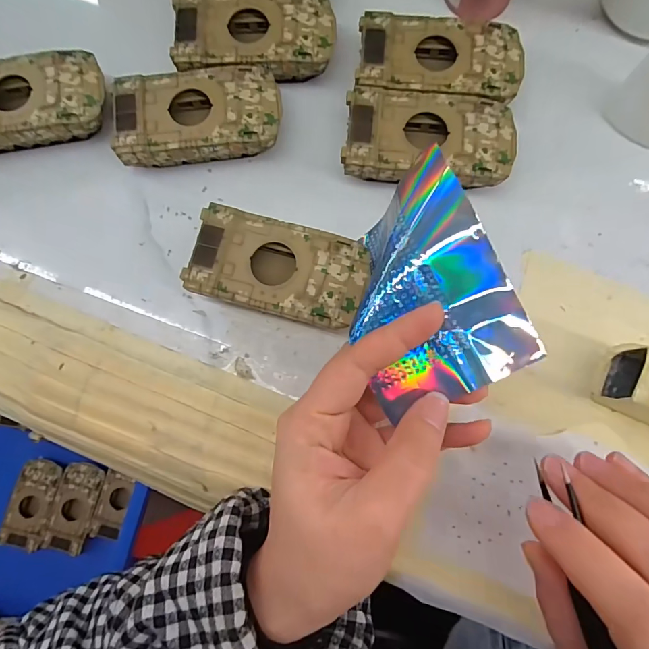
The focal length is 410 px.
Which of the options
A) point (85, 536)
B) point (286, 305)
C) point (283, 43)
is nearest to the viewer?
point (286, 305)

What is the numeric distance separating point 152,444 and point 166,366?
0.043 meters

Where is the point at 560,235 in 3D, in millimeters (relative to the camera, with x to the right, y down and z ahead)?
(143, -54, 249)

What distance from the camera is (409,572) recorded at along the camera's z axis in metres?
0.220

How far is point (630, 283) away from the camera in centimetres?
24.2

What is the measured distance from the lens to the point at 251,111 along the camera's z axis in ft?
0.789

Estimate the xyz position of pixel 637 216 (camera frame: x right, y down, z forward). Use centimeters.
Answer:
(19.0, -6.6, 25.0)

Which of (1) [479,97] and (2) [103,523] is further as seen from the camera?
(2) [103,523]

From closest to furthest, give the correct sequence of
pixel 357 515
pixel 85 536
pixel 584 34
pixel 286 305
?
pixel 357 515
pixel 286 305
pixel 584 34
pixel 85 536

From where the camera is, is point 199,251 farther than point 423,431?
Yes

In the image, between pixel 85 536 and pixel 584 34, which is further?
pixel 85 536

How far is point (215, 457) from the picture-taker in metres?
0.221

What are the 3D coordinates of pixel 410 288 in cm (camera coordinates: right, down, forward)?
(3.9, -1.6, 18.8)

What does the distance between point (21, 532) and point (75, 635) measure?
33.3cm

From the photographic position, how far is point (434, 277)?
7.30 inches

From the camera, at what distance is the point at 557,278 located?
0.797ft

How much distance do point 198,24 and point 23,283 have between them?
0.615 feet

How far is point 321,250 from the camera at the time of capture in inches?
8.79

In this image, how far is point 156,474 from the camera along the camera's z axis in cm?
22.9

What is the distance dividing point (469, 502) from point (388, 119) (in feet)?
0.717

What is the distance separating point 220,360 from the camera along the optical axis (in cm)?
23.8

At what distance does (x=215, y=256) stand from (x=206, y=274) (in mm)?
12

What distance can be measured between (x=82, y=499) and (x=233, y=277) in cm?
42.0
